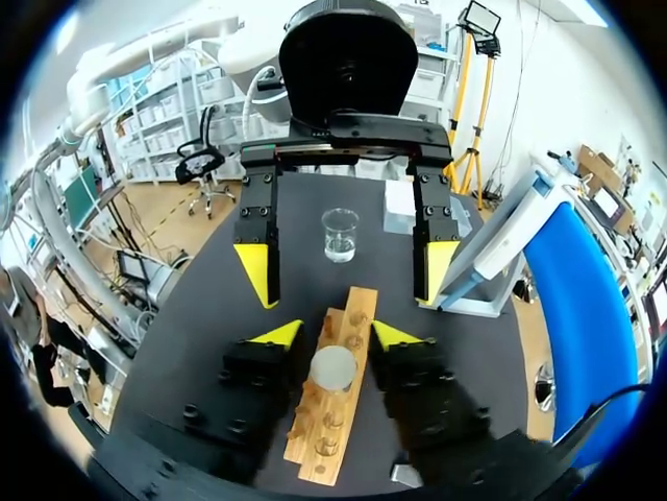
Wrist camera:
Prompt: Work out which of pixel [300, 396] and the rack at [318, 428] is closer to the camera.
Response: rack at [318, 428]

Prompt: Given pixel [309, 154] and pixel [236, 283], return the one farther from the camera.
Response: pixel [236, 283]

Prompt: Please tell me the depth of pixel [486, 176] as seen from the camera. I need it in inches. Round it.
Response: 78

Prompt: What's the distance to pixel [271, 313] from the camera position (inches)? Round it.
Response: 13

